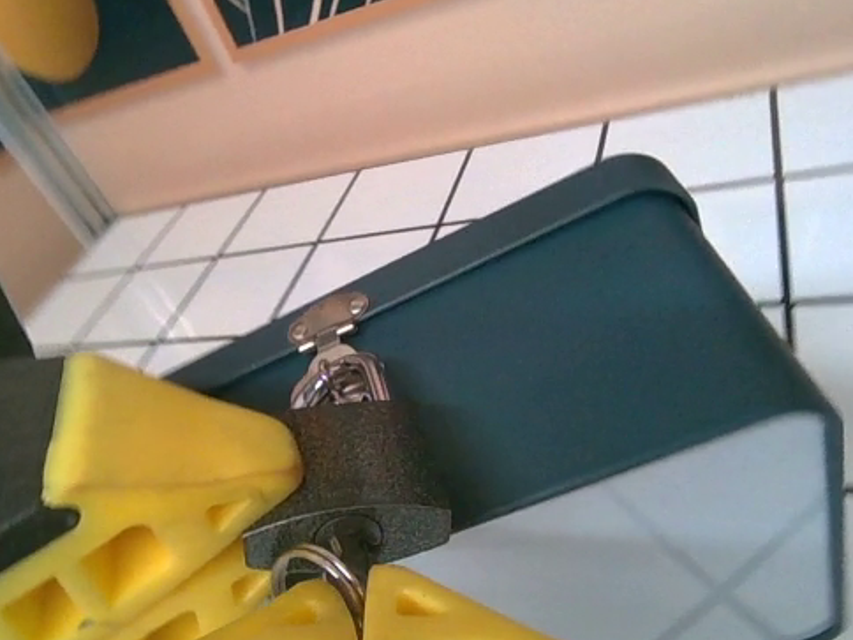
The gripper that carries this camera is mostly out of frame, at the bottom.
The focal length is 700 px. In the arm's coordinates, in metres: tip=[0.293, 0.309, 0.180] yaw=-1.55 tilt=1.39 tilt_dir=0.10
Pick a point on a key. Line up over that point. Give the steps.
Key: at (325, 566)
Where the gripper would land: below the picture
Error right in the picture ≈ -0.004 m
Error up in the picture ≈ 0.006 m
Picture right, in the arm's axes = (cos(yaw), sin(yaw)) = (cos(-1.55), sin(-1.55)) = (0.021, -1.000)
Picture up, in the arm's axes = (-sin(yaw), cos(yaw)) = (1.000, 0.021)
Move = error right × picture right + error up × picture up = -0.004 × (0.021, -1.000) + 0.006 × (1.000, 0.021) = (0.006, 0.004) m
Target = tip + move = (0.293, 0.309) + (0.006, 0.004) = (0.299, 0.313) m
Length of the move = √(0.006² + 0.004²) = 0.007 m
Lined up to begin with (within 0.02 m)? 0.007 < 0.02, so yes
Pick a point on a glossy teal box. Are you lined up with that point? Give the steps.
Glossy teal box: at (594, 335)
Where the gripper would land: below the picture
Error right in the picture ≈ 0.044 m
Error up in the picture ≈ 0.053 m
Picture right, in the arm's axes = (cos(yaw), sin(yaw)) = (cos(-1.55), sin(-1.55)) = (0.021, -1.000)
Picture up, in the arm's axes = (-sin(yaw), cos(yaw)) = (1.000, 0.021)
Move = error right × picture right + error up × picture up = 0.044 × (0.021, -1.000) + 0.053 × (1.000, 0.021) = (0.054, -0.043) m
Target = tip + move = (0.293, 0.309) + (0.054, -0.043) = (0.347, 0.266) m
Length of the move = √(0.054² + (-0.043)²) = 0.069 m
Lined up (within 0.02 m)? 0.069 ≥ 0.02, so no
